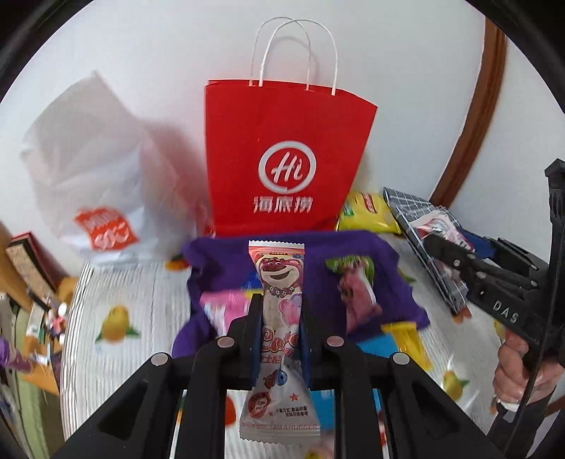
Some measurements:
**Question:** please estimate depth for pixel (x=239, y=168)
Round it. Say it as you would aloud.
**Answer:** twenty-eight centimetres

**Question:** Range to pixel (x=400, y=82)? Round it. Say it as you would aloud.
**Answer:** thirty centimetres

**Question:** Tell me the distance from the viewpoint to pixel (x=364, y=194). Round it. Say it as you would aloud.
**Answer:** forty-seven centimetres

